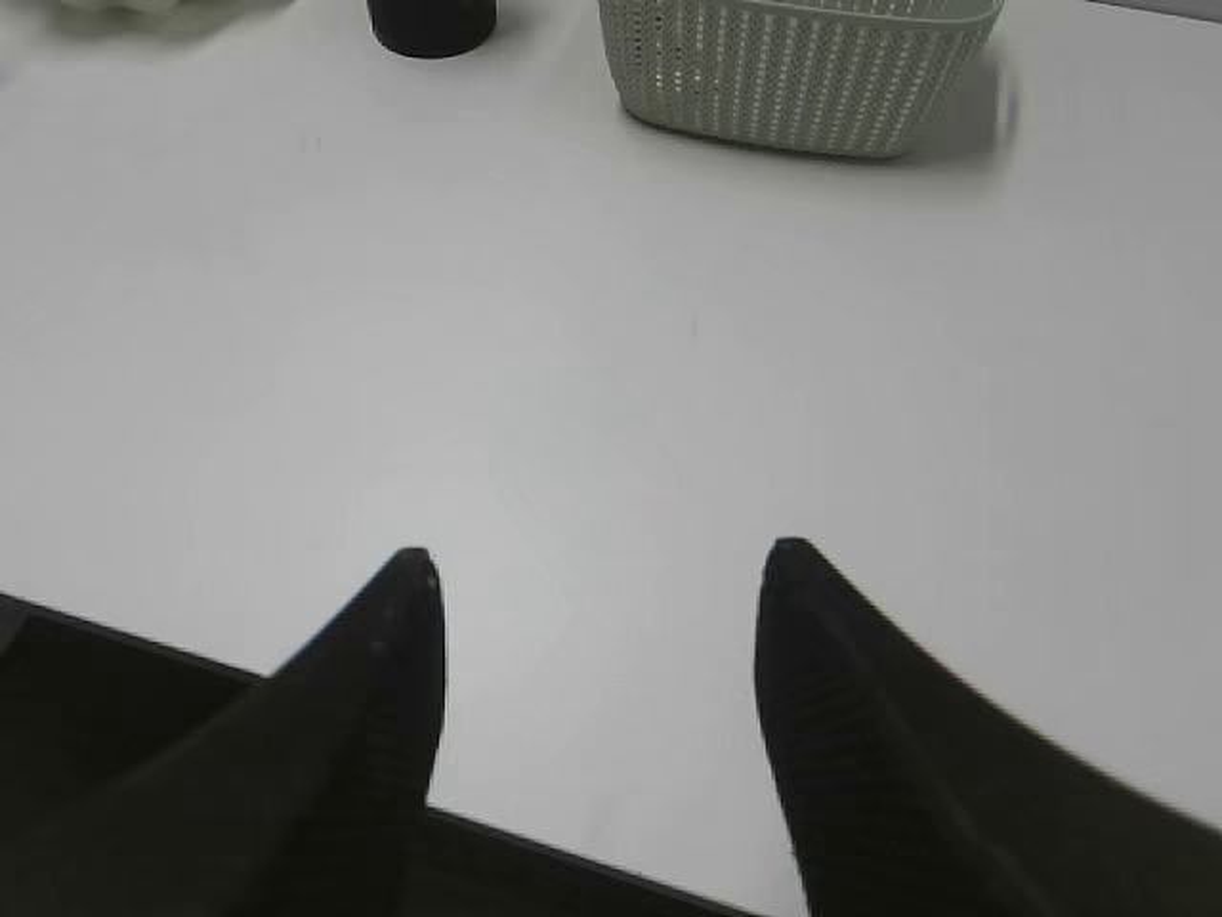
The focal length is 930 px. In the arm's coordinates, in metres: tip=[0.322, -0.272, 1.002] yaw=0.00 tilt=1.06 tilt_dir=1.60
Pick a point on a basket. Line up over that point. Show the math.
Basket: at (802, 65)
Where the gripper would land: (637, 915)
Offset right in the image: about 0.097 m
Offset up in the image: about 0.363 m
Image right, in the arm's axes = (cos(yaw), sin(yaw)) = (cos(0.00), sin(0.00)) = (1.000, 0.000)
Image up, in the arm's axes = (-sin(yaw), cos(yaw)) = (0.000, 1.000)
Move = offset right * image right + offset up * image up = 0.097 * (1.000, 0.000) + 0.363 * (0.000, 1.000) = (0.097, 0.363) m
New position = tip + move = (0.322, -0.272) + (0.097, 0.363) = (0.419, 0.091) m
Length of the move = sqrt(0.097^2 + 0.363^2) = 0.376 m
Lined up before moving (within 0.02 m)? 0.376 >= 0.02, so no
